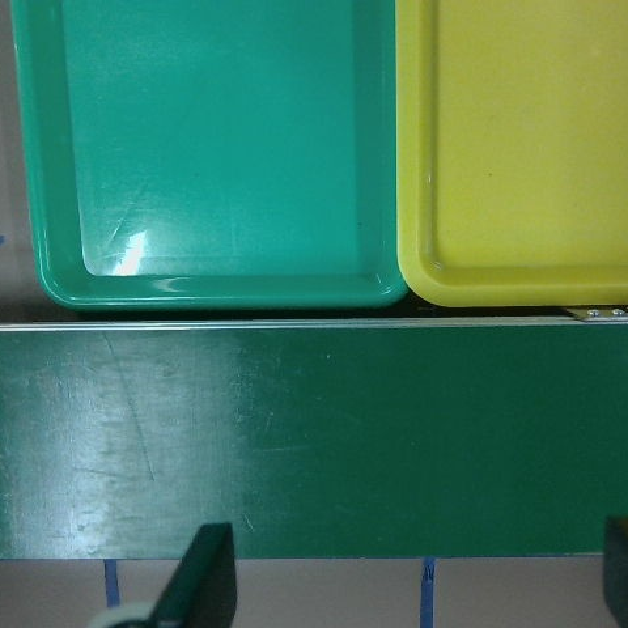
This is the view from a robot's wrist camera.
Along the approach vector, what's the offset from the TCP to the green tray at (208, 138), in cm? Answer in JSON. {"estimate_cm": 26.8}
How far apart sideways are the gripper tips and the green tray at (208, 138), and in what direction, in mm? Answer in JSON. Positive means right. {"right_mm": -122}
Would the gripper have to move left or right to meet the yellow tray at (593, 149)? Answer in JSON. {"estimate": "right"}
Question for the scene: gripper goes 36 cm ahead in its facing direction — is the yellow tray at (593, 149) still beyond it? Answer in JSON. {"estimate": false}
